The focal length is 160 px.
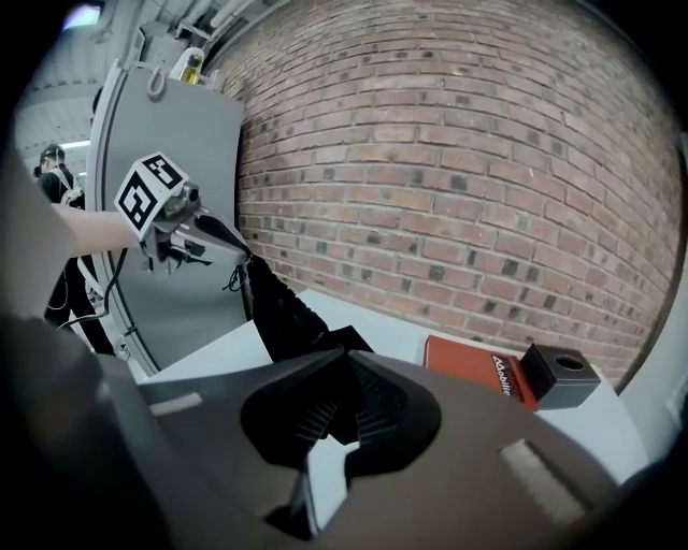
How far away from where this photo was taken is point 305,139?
440 millimetres

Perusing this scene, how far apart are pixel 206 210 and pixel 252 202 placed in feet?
1.675

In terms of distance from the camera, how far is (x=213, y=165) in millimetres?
432

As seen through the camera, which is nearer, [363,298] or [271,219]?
[363,298]

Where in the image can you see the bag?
[282, 312]

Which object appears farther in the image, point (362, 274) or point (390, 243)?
point (362, 274)

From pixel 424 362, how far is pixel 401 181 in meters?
0.439

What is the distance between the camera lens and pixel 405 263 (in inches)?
16.92

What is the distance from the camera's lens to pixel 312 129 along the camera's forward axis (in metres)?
0.420

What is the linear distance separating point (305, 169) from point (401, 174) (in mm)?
308

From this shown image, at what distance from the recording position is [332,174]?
1.454 feet

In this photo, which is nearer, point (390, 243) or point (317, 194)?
point (390, 243)

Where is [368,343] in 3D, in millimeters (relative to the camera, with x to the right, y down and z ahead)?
(48, 173, 372)

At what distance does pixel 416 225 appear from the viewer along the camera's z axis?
39.0 centimetres

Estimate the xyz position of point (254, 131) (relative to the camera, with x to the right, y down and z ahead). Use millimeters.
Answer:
(-409, -610, 513)

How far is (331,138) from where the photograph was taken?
0.407 metres

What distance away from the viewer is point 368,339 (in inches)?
15.04

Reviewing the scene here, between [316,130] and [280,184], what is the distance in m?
0.228
